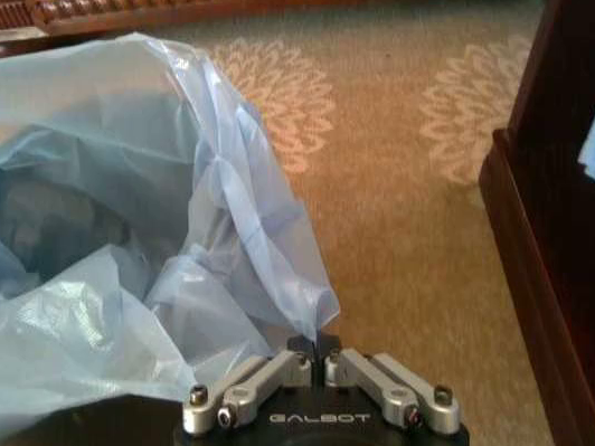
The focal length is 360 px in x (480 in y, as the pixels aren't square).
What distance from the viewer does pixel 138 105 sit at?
9.97 inches

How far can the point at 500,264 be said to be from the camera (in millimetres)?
486

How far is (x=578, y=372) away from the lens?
339 mm

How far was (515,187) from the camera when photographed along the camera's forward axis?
0.46 metres

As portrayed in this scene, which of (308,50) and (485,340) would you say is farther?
(308,50)

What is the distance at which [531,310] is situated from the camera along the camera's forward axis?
0.41 meters

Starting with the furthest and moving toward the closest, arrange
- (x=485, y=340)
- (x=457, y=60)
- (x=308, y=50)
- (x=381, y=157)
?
(x=308, y=50), (x=457, y=60), (x=381, y=157), (x=485, y=340)

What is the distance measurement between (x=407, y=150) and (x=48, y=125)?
513 mm

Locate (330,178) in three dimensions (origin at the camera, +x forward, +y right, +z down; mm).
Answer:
(602, 54, -55)

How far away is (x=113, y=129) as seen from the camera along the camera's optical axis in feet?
0.84

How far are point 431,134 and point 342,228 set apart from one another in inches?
8.60

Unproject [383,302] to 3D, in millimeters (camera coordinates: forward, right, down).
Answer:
(477, 111, 78)

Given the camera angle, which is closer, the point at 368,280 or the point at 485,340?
the point at 485,340

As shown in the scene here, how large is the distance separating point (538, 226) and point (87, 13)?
0.88 m

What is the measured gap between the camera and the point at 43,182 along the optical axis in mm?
270

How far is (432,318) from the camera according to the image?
1.503ft

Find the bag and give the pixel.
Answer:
(129,229)

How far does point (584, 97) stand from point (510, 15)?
0.44 meters
